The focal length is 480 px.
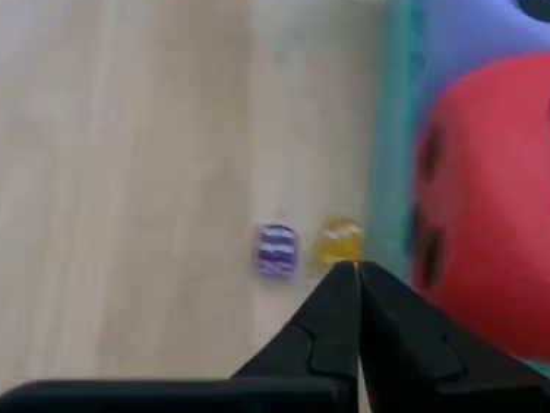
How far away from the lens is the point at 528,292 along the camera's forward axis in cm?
8.8

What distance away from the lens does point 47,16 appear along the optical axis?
0.24 meters

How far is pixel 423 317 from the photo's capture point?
0.244ft

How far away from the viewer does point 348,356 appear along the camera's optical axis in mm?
64

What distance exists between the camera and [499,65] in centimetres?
11.7

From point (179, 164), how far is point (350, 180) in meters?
0.07

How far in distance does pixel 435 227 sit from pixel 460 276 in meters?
0.02

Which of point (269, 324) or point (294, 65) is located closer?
point (269, 324)

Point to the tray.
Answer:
(395, 154)

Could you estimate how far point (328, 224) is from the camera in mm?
187

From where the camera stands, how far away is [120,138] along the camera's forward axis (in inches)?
7.93

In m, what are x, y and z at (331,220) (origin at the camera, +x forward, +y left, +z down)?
(0.188, -0.023, 0.006)

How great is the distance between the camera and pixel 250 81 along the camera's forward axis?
9.02 inches

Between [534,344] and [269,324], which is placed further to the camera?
[269,324]

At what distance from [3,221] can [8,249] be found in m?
0.01

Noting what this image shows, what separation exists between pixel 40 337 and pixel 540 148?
0.15 m

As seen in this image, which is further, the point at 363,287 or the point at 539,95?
the point at 539,95

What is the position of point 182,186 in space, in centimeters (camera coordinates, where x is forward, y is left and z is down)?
(19.1, 3.6, -0.8)
